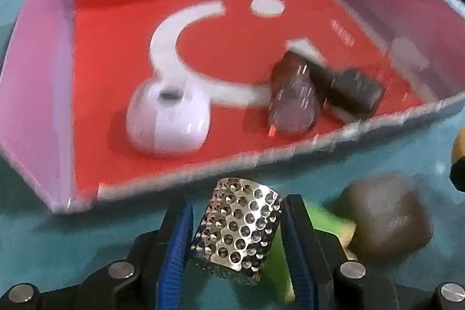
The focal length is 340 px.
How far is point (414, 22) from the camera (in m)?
0.277
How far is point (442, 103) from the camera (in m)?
0.192
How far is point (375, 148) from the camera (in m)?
0.210
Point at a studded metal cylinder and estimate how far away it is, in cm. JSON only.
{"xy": [232, 240], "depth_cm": 10.1}
